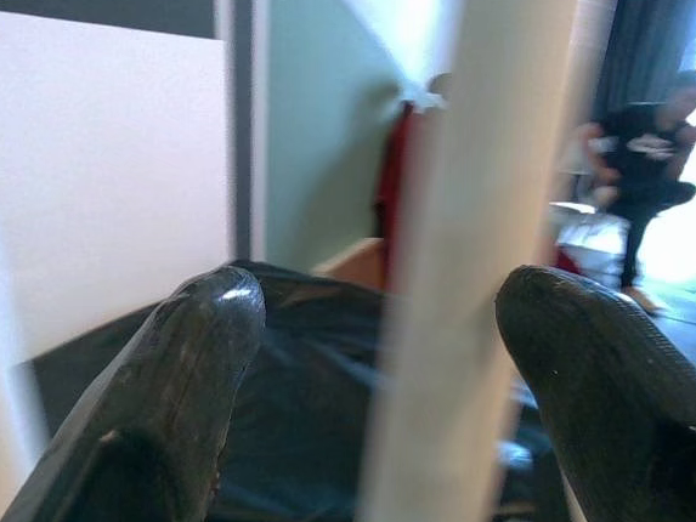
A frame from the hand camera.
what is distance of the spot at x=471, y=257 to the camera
10.4 centimeters.
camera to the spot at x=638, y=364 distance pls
6.5 centimeters from the camera.
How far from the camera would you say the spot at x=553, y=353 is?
Close to 8.1 centimeters.
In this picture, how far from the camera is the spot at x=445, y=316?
It's about 10.7 centimeters away.
